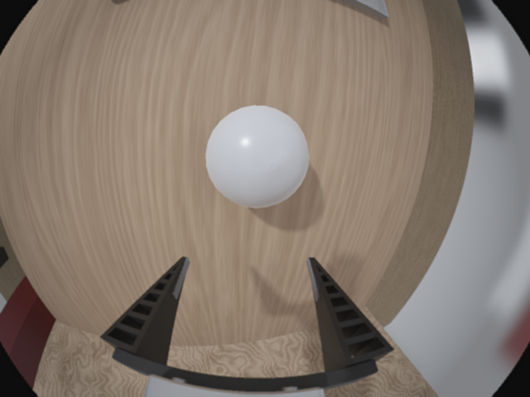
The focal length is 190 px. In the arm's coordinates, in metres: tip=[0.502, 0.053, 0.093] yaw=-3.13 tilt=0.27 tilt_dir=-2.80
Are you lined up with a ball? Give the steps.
Ball: pixel (257, 156)
Going straight down, the gripper lands at: (231, 210)
Offset right in the picture: about 0.010 m
Offset up in the picture: about 0.059 m
Picture right, in the arm's axes = (cos(yaw), sin(yaw)) = (cos(-3.13), sin(-3.13)) = (-1.000, -0.012)
Picture up, in the arm's axes = (-sin(yaw), cos(yaw)) = (0.012, -1.000)
Move = offset right * picture right + offset up * picture up = 0.010 * (-1.000, -0.012) + 0.059 * (0.012, -1.000) = (-0.009, -0.059) m
Target = tip + move = (0.502, 0.053) + (-0.009, -0.059) = (0.493, -0.006) m
Length of the move = sqrt((-0.009)^2 + (-0.059)^2) = 0.060 m
Lined up (within 0.02 m)? 0.060 >= 0.02, so no
